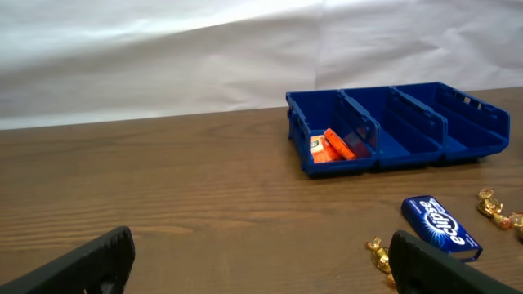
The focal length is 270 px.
Prompt: In gripper-forward terms, how far away is the blue tray at pixel 420,123 from the tips (cm)? Answer in a sentence.
Response: The gripper's remaining advance to be level with the blue tray at pixel 420,123 is 33.0 cm.

Prompt: Do I correct left or right to get aligned with the blue tray at pixel 420,123? Answer in a sentence.
Response: For alignment with the blue tray at pixel 420,123, the direction of travel is right.

